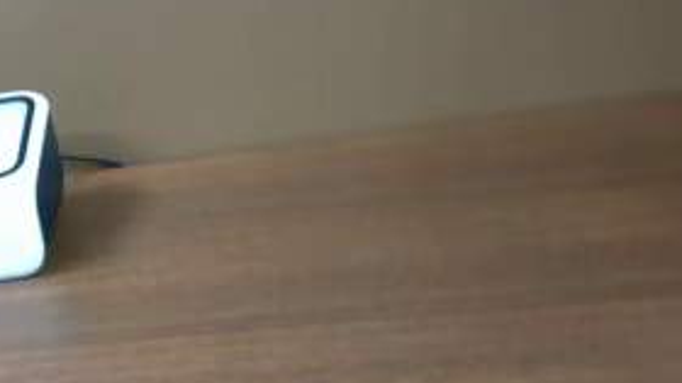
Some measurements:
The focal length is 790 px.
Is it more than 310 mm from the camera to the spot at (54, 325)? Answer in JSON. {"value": true}
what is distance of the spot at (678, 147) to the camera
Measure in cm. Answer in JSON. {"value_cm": 57.7}
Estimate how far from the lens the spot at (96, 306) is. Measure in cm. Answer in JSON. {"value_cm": 45.6}
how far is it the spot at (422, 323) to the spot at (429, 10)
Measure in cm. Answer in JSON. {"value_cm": 27.3}
